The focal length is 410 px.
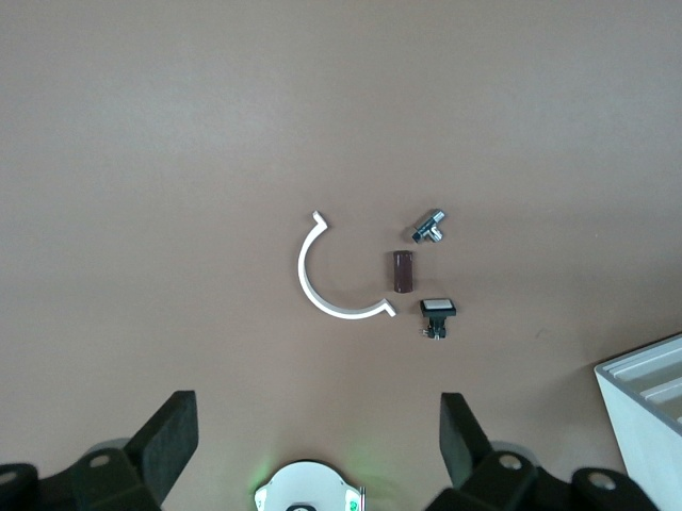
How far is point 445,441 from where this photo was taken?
13.8cm

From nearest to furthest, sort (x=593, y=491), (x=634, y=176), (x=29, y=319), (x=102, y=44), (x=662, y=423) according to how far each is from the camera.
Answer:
(x=593, y=491) → (x=662, y=423) → (x=102, y=44) → (x=634, y=176) → (x=29, y=319)

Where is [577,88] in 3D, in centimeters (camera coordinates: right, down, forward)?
(33.2, -24.4, 58.3)

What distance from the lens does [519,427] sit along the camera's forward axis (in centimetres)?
71.5

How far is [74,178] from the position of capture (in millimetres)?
614

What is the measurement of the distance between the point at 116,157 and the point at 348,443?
59.8 cm

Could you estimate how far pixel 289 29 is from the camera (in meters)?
0.57

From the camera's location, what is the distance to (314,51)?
0.57 meters

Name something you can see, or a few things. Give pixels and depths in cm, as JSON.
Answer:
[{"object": "white rectangular cap", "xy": [437, 311], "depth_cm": 63.0}]

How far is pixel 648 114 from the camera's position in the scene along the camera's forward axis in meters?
0.59

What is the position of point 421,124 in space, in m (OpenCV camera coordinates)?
(0.111, -0.197, 0.595)

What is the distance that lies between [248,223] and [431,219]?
274 mm

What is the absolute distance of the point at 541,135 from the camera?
0.60 meters

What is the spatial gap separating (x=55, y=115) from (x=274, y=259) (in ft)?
1.23

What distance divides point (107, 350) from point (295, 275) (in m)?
0.34

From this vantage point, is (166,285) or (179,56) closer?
(179,56)

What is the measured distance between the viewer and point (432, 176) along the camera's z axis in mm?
613

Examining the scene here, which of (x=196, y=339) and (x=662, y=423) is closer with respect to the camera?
(x=662, y=423)
